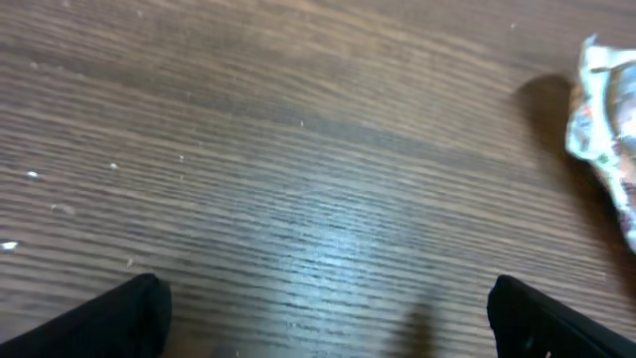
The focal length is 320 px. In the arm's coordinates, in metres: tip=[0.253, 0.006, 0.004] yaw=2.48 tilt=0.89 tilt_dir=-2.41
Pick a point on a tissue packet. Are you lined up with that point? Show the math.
Tissue packet: at (601, 124)
Where the gripper would land if it went straight down: (305, 297)
Offset right in the image ≈ 0.142 m
Offset up in the image ≈ 0.081 m
Image right, in the arm's axes = (cos(yaw), sin(yaw)) = (cos(2.48), sin(2.48)) = (-0.789, 0.614)
Image up, in the arm's axes = (-sin(yaw), cos(yaw)) = (-0.614, -0.789)
Move = offset right · image right + offset up · image up = 0.142 · (-0.789, 0.614) + 0.081 · (-0.614, -0.789) = (-0.162, 0.023) m
Target = tip + move = (0.253, 0.006) + (-0.162, 0.023) = (0.091, 0.029) m
Distance to move = √((-0.162)² + 0.023²) = 0.164 m
Lined up (within 0.02 m)? 0.164 ≥ 0.02, so no
